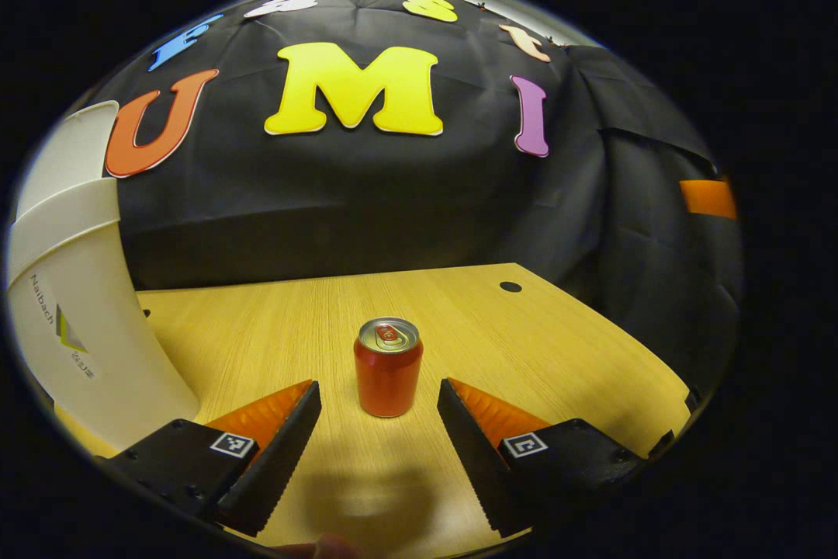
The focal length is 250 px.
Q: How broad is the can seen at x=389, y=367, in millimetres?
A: About 55 mm
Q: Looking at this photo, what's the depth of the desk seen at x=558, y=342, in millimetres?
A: About 339 mm
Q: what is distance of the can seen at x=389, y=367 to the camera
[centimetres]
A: About 18.8 cm
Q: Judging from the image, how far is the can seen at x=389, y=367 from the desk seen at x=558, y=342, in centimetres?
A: About 33.0 cm
